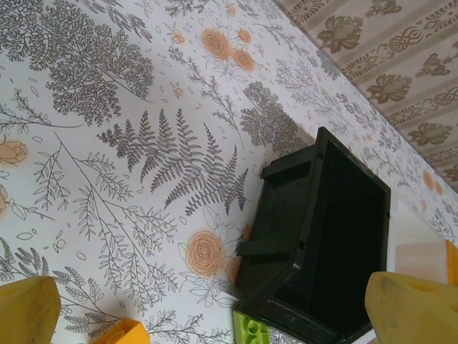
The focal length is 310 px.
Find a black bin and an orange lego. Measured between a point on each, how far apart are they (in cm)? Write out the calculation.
Black bin: at (312, 253), depth ≈ 35.5 cm
Orange lego: at (125, 343), depth ≈ 19.6 cm
Gap across the image ≈ 17.4 cm
Depth gap = 35.5 − 19.6 = 15.9 cm
Total distance = √(gap across the image² + depth gap²) = √(17.4² + 15.9²) = 23.6 cm
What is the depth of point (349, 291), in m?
0.304
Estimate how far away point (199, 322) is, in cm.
26.0
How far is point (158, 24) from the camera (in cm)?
32.3
